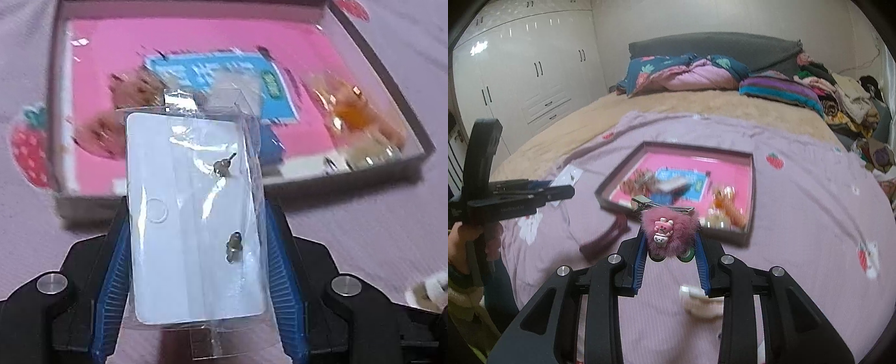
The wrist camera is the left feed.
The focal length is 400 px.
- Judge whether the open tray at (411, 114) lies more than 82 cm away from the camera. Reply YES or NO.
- NO
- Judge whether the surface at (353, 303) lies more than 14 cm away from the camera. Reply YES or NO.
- NO
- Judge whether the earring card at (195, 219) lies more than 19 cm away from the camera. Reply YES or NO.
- NO
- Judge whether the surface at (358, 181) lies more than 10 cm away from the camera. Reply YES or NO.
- YES
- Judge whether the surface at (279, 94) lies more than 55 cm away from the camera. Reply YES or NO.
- NO
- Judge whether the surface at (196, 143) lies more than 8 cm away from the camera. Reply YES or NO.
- YES
